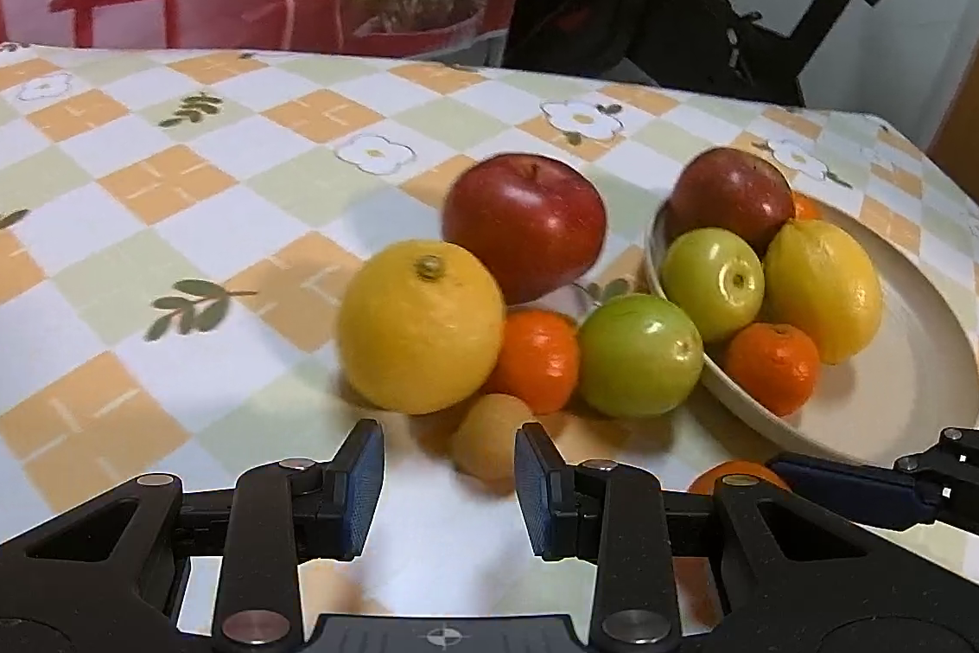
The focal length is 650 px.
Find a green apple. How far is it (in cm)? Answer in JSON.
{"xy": [641, 357], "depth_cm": 20.8}
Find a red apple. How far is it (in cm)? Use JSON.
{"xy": [524, 227], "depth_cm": 23.6}
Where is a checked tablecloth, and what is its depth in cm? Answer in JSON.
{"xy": [71, 262], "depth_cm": 25.3}
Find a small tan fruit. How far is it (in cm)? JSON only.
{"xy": [490, 435], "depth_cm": 19.7}
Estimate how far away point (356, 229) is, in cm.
29.9
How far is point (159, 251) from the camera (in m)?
0.268
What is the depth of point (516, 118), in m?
0.407
